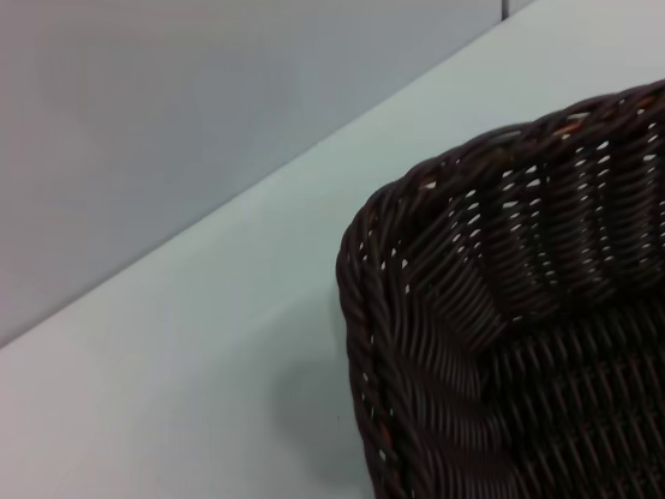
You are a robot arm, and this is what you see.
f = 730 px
depth check: the surface at column 43, row 12 vs the surface at column 137, row 222, which is farther
=> the surface at column 137, row 222
what is distance of the surface at column 297, row 340 to the camera
(in cm) No need to be exact.
=> 42 centimetres
distance camera the surface at column 35, row 344
(in cm) No need to be exact.
=> 45 centimetres
